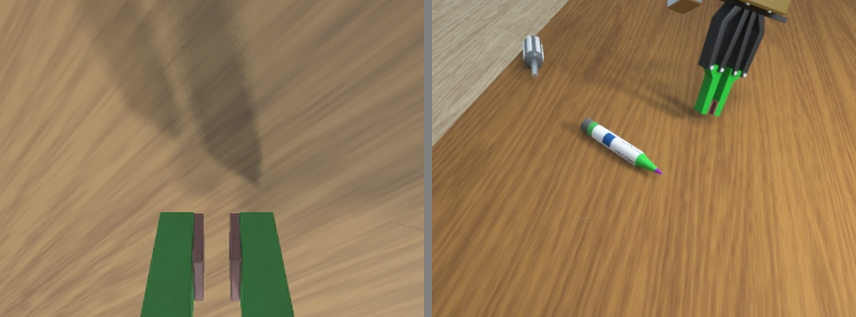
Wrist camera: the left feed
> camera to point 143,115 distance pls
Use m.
0.137 m
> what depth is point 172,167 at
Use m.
0.146 m
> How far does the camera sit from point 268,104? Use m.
0.120 m
